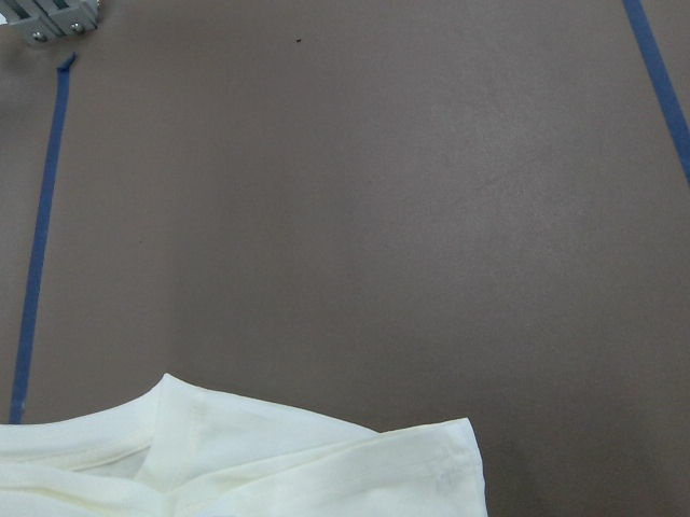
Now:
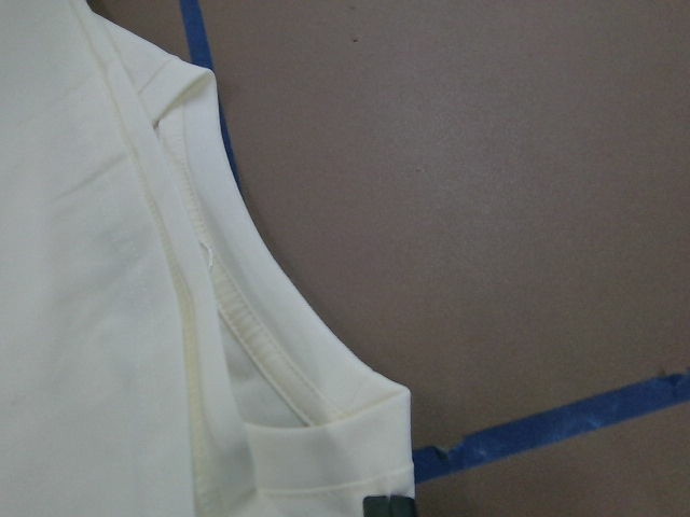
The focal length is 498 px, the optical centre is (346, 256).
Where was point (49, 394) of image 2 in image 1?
out of view
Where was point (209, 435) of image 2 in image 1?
out of view
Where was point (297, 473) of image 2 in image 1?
out of view
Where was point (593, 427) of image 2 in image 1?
out of view
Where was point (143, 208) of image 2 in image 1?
out of view
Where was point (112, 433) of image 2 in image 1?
out of view
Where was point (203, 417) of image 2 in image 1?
out of view
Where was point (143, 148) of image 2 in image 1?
out of view
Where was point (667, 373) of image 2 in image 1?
out of view
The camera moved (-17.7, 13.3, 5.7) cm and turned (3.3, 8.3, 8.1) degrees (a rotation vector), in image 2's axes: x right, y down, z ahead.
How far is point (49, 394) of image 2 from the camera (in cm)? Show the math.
Same point in image 1: out of view, so can't triangulate
Depth by eye ≈ 18.7 cm
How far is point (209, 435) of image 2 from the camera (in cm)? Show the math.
Same point in image 1: out of view, so can't triangulate
Depth by eye ≈ 17.0 cm
